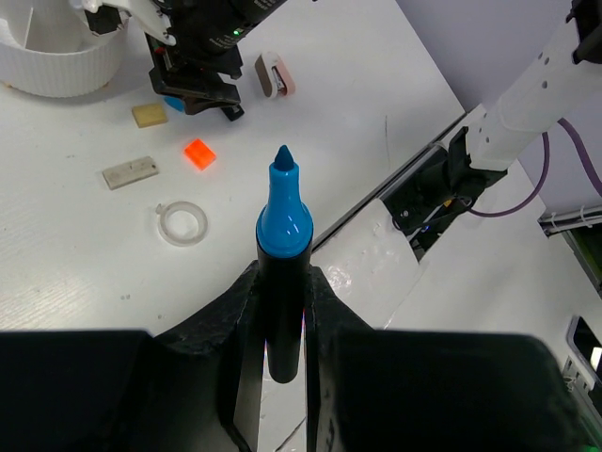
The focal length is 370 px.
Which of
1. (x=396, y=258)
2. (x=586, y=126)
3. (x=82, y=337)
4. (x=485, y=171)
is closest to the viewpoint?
(x=82, y=337)

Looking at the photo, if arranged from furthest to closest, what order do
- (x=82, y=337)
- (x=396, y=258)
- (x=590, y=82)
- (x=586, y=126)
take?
(x=586, y=126)
(x=396, y=258)
(x=590, y=82)
(x=82, y=337)

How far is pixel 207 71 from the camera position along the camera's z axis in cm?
36.0

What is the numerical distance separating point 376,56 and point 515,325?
558 millimetres

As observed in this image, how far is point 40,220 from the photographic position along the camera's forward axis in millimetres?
363

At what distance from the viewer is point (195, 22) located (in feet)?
1.013

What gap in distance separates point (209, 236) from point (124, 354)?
417 mm

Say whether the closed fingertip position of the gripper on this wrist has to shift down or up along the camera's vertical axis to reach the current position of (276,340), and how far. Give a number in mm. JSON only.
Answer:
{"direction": "down", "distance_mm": 24}

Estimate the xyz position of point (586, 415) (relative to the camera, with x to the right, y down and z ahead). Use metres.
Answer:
(0.538, 0.351, 0.690)

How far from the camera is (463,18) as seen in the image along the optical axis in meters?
0.706

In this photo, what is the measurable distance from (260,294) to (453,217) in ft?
2.018

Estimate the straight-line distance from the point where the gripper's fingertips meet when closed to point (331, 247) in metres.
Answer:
0.371

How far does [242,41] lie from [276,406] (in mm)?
490

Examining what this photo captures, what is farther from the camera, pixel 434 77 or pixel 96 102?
pixel 434 77

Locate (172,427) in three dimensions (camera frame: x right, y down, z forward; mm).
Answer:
(-17, 26, 48)

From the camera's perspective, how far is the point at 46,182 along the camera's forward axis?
372 mm

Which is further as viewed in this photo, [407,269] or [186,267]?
[407,269]

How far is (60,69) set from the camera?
335mm

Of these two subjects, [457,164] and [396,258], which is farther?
[396,258]

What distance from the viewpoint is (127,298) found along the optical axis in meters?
0.385

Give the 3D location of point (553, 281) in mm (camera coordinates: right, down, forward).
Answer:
(534, 109, 773)

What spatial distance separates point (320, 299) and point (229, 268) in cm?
35.6

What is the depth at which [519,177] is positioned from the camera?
0.781m

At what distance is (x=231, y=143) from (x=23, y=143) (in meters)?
0.223

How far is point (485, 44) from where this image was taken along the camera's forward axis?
706 millimetres

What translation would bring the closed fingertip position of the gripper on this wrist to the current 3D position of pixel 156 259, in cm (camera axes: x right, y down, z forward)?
(-15.4, 1.7, 25.8)

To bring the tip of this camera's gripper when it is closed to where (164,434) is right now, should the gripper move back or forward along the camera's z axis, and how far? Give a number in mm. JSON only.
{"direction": "back", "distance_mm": 104}
